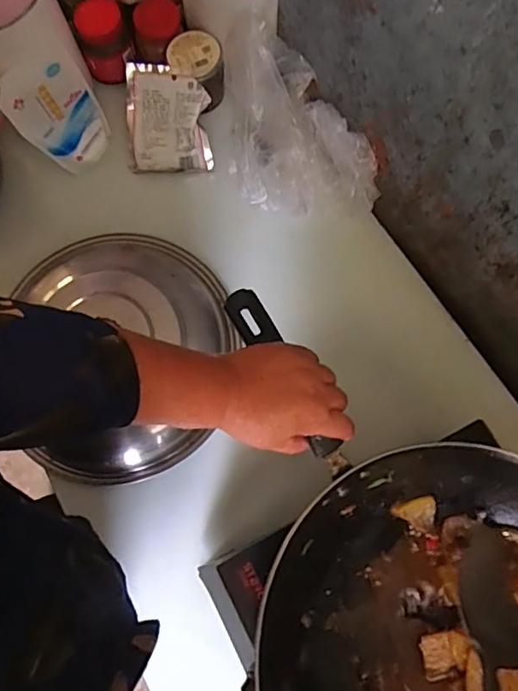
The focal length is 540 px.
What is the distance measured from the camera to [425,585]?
1.877 ft

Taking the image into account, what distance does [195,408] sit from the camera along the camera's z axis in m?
0.444

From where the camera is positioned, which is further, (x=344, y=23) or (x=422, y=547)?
(x=344, y=23)

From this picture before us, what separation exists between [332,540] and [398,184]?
45.7 centimetres

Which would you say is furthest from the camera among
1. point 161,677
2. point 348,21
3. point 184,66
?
point 184,66

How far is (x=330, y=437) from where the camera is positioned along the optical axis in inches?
19.11

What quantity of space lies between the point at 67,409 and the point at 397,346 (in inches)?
22.82

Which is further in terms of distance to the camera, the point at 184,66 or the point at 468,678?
the point at 184,66

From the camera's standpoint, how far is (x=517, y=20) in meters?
0.444

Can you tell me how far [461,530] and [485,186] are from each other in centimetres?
35.7

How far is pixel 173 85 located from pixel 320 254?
0.341 meters

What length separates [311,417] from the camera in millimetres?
470

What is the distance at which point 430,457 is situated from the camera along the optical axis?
0.524m

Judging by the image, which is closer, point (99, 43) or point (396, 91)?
point (396, 91)

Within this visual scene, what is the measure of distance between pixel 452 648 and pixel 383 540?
108 millimetres

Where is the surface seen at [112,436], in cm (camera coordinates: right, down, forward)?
(-19.4, 11.7, 70.7)

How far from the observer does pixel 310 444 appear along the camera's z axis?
0.499 metres

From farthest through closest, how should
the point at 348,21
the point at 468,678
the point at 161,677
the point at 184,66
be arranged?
the point at 184,66, the point at 161,677, the point at 348,21, the point at 468,678

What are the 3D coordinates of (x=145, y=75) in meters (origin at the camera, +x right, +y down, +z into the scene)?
(-0.175, -0.414, 0.800)

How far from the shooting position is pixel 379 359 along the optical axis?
0.836 m

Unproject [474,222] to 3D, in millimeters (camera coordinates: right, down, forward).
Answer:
(245, -143, 635)

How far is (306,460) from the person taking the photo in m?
0.733

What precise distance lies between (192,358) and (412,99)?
407mm
